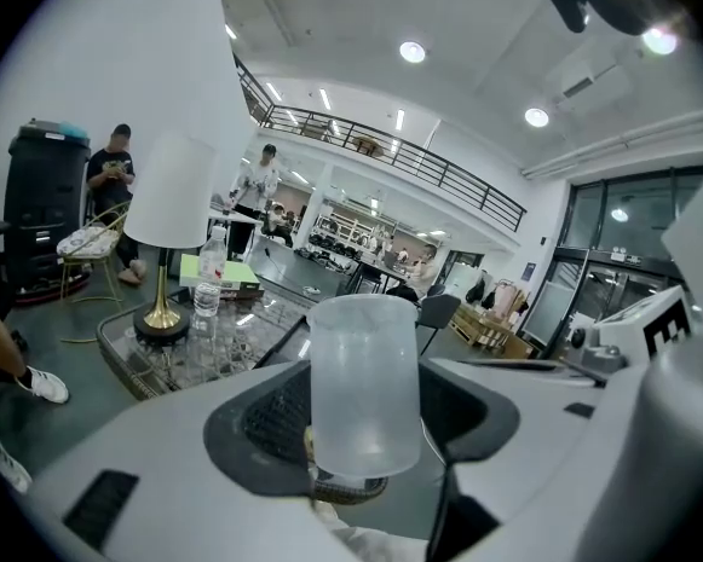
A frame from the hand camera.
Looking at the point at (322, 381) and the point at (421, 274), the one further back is the point at (421, 274).
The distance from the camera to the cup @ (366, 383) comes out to 0.07 m.
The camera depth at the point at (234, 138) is 2.18 m.
